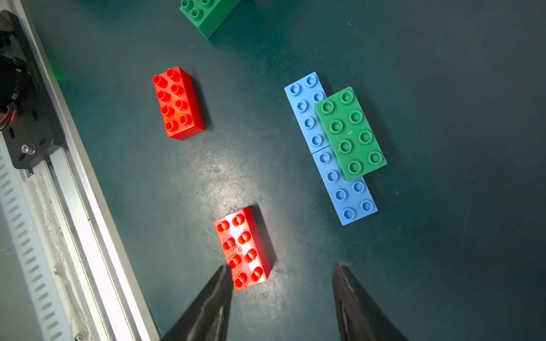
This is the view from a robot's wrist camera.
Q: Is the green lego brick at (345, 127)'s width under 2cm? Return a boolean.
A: false
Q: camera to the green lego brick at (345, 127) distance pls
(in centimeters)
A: 15.6
